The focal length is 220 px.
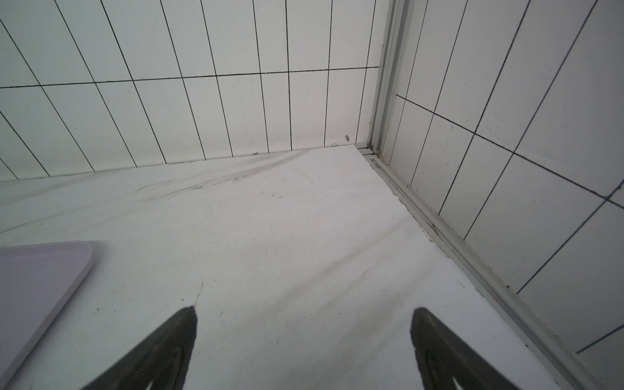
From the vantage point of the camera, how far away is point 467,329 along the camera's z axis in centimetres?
19.4

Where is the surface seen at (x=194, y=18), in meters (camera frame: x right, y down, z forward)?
(-0.168, -0.253, 0.336)

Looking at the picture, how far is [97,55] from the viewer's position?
33.1cm

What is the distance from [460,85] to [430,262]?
0.21 metres

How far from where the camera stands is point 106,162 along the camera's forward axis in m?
0.41

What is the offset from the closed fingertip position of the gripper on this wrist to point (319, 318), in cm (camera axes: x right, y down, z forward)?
(1.5, 5.6, 10.6)

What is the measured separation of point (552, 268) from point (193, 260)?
37.6cm

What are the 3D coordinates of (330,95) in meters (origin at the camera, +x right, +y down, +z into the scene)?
(0.055, -0.189, 0.445)

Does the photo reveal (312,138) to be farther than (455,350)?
Yes

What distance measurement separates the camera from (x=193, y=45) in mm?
352

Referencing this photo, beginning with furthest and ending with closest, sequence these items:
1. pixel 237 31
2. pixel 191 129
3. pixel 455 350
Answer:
pixel 191 129 > pixel 237 31 > pixel 455 350

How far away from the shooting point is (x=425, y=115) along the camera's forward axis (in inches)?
13.61

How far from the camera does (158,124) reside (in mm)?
398

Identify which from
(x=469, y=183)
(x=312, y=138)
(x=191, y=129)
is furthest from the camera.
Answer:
(x=312, y=138)

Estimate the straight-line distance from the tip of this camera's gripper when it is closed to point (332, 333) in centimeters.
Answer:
11.8

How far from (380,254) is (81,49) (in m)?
0.50

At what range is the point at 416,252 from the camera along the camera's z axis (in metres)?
0.26

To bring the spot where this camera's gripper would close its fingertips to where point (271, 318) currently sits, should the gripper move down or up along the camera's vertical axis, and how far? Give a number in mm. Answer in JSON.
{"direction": "down", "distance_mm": 56}

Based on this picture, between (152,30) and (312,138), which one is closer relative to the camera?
(152,30)

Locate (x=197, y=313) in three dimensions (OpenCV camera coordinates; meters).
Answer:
(-0.100, 0.104, 0.206)

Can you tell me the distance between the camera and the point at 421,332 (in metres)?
0.09

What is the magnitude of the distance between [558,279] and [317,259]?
0.780 feet

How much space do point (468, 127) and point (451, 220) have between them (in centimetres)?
12.4

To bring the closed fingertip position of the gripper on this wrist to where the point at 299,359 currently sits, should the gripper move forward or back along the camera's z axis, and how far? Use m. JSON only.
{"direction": "forward", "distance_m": 0.082}

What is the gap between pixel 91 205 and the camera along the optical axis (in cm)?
33.3

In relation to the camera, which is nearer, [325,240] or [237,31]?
[325,240]

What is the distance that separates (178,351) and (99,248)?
27.5cm
